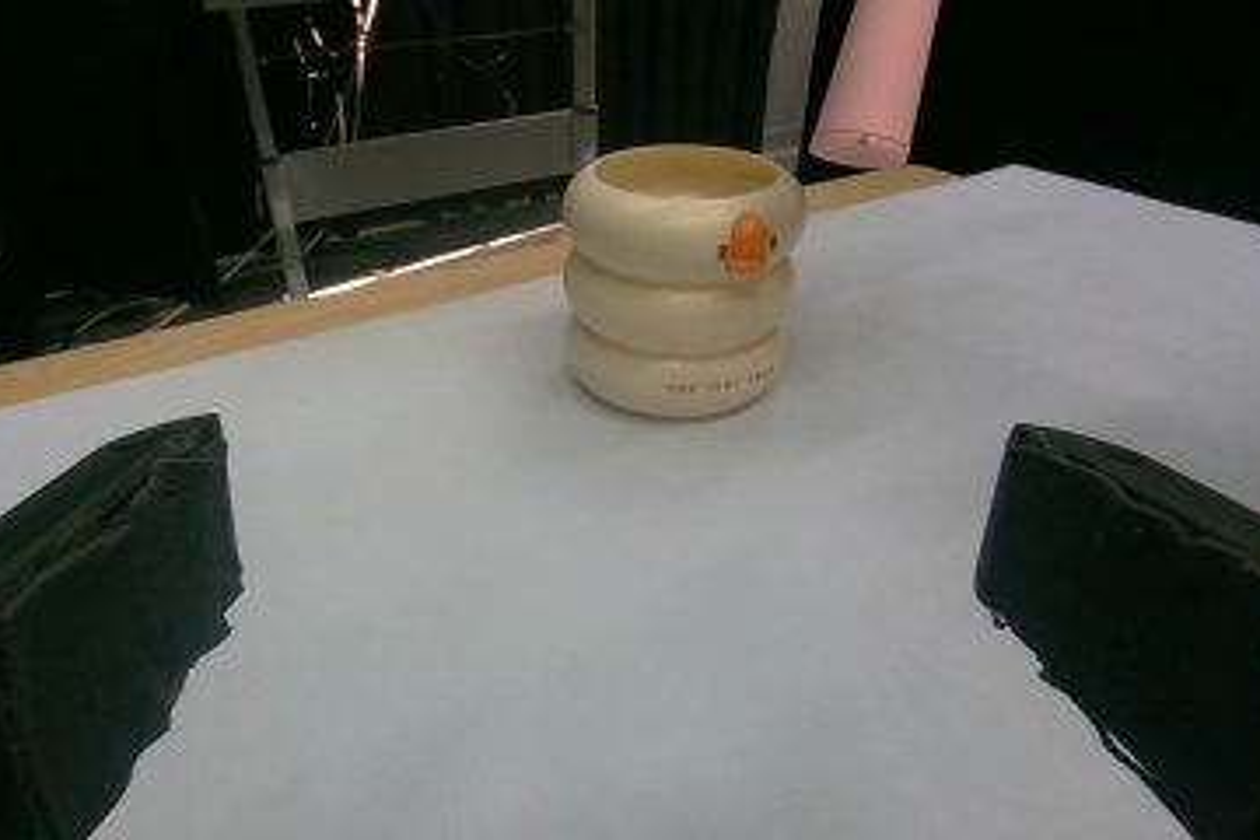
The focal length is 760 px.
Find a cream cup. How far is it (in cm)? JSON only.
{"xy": [684, 274], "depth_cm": 29.6}
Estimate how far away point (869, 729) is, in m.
0.212
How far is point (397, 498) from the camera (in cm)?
30.1
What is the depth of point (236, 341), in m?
0.452
